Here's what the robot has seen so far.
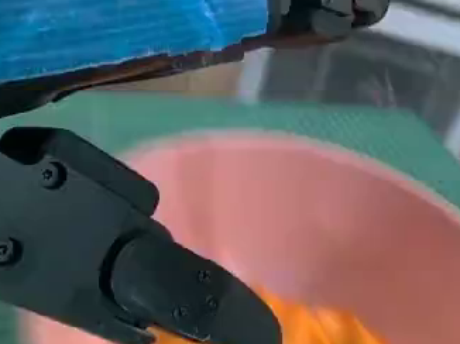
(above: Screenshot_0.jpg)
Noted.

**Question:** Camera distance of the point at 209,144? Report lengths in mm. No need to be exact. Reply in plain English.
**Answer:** In camera coordinates, the point at 209,144 has a depth of 266 millimeters.

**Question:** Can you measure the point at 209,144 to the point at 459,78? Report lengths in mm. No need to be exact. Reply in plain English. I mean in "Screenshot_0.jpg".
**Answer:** The direct distance between the point at 209,144 and the point at 459,78 works out to 1260 millimeters.

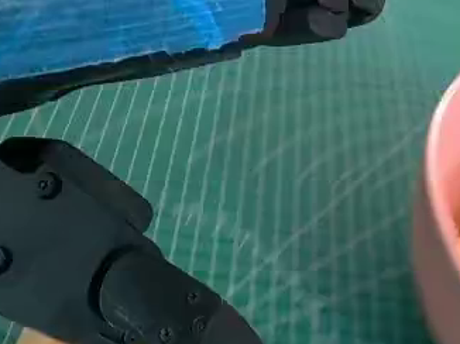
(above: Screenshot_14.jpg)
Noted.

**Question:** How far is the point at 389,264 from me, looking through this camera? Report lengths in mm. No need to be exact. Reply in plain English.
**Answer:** The image puts the point at 389,264 at a depth of 274 millimeters.

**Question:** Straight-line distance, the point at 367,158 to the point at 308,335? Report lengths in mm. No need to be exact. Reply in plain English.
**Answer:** The distance from the point at 367,158 to the point at 308,335 is 115 millimeters.

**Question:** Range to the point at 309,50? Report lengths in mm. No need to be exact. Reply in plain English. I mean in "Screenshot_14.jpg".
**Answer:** The depth of the point at 309,50 is 372 millimeters.

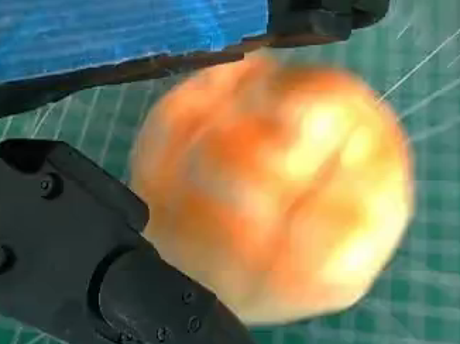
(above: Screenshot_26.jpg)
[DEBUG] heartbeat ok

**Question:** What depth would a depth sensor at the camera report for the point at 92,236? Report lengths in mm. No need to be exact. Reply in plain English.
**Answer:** The depth of the point at 92,236 is 91 millimeters.

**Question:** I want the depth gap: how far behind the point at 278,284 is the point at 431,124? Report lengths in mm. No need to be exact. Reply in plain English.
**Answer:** Compared with the point at 278,284, the point at 431,124 is farther from the lens by 53 millimeters.

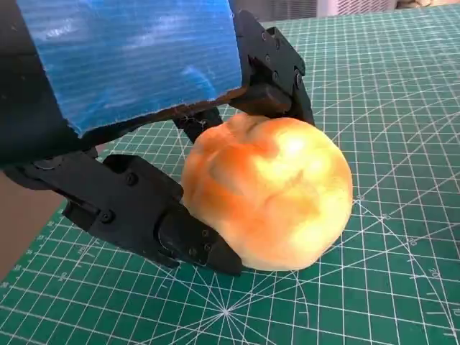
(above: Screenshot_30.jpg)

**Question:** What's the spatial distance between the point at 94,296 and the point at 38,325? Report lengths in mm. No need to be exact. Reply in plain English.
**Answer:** Straight-line distance, the point at 94,296 to the point at 38,325: 42 millimeters.

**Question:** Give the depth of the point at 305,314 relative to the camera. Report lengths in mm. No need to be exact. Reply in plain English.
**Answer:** From the lens, the point at 305,314 is about 177 millimeters away.

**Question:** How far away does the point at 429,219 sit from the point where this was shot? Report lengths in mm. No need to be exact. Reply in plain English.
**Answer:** The point at 429,219 sits 205 millimeters from the camera.

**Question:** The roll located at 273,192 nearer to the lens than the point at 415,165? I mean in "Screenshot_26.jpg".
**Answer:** Yes.

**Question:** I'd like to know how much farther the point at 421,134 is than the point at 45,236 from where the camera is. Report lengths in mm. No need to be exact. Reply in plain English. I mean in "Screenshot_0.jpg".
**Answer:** Relative to the point at 45,236, the point at 421,134 is further back by 442 millimeters.

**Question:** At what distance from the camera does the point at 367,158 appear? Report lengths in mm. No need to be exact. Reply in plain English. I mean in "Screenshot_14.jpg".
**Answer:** The estimated depth of the point at 367,158 from the camera is 316 millimeters.

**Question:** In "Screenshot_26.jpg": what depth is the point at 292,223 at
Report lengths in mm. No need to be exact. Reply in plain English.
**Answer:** The point at 292,223 lies at roughly 129 millimeters from the camera.

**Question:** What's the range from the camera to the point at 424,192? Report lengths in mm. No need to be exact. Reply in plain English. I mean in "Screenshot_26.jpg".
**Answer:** The camera's distance to the point at 424,192 comes out to 173 millimeters.

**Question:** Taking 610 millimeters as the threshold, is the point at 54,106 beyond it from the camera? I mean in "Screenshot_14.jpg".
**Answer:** No.

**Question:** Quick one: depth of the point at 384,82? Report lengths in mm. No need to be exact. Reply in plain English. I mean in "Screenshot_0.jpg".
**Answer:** The point at 384,82 is at a depth of 1396 millimeters.

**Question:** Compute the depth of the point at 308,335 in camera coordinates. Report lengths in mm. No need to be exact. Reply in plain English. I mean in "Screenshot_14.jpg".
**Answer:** From where the picture was taken, the point at 308,335 is about 246 millimeters away.

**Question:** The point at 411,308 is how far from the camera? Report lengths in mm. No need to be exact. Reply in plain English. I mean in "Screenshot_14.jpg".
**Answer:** The z-distance from the camera to the point at 411,308 is 260 millimeters.

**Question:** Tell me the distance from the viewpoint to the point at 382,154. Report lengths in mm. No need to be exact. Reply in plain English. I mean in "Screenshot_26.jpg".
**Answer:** From the lens, the point at 382,154 is about 136 millimeters away.

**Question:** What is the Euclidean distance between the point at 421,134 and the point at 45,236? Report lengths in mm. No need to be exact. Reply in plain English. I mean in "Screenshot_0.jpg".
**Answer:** The distance of the point at 421,134 from the point at 45,236 is about 494 millimeters.

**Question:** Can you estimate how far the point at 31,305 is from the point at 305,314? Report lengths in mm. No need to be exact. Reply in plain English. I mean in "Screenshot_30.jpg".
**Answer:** The vector from the point at 305,314 to the point at 31,305 has a length of 207 millimeters.

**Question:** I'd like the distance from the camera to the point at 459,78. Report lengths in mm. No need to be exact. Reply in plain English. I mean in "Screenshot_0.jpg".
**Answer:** Along the camera's viewing axis, the point at 459,78 is 1356 millimeters out.

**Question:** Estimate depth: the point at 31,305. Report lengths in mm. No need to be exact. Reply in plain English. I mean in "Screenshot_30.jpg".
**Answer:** Seen from the camera, the point at 31,305 lies at a depth of 218 millimeters.

